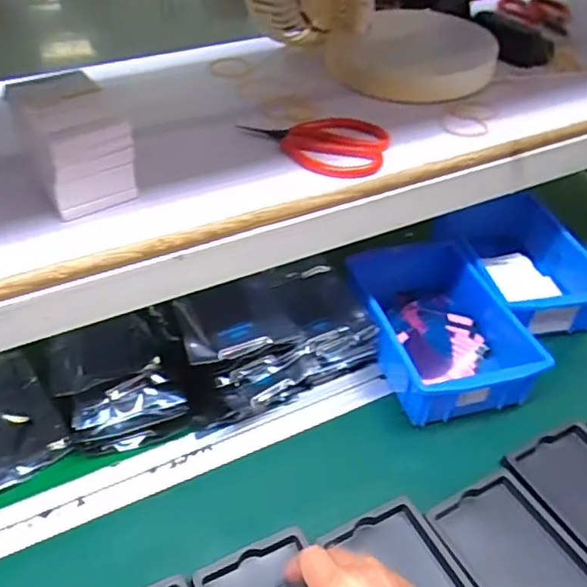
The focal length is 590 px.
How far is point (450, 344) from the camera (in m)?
0.575
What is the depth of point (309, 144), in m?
0.480
